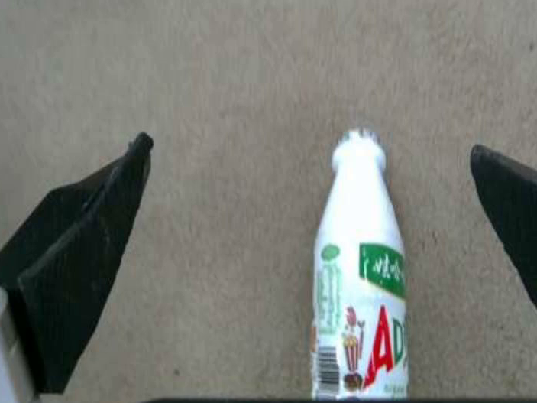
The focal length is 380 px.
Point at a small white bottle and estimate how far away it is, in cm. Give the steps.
Position in the image: (361, 285)
Edges: (314, 266), (405, 264)
Size in the image = sqrt((405 - 314)^2 + (266 - 264)^2) = 91 px
Actual size ≈ 4.8 cm
Distance = focal length * actual size / size in the image = 380 * 4.8 / 91 = 20.0 cm
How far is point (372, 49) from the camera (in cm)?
27.6
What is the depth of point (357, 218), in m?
0.196
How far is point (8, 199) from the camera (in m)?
0.262
